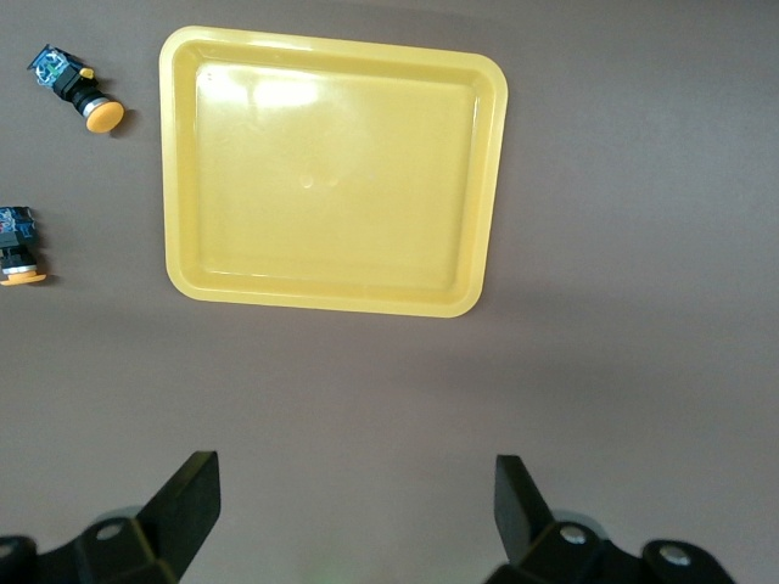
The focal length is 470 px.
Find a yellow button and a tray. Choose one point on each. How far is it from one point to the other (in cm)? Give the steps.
Yellow button: pixel (104, 118), depth: about 45.2 cm
Tray: pixel (331, 164), depth: about 49.4 cm
Offset across the image: about 21.8 cm
Depth offset = 49.4 - 45.2 = 4.2 cm
Straight-line distance = sqrt(offset across the image^2 + depth offset^2) = sqrt(21.8^2 + 4.2^2) = 22.2 cm
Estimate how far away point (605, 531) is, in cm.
61.9
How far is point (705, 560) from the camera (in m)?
0.095
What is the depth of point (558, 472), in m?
0.594
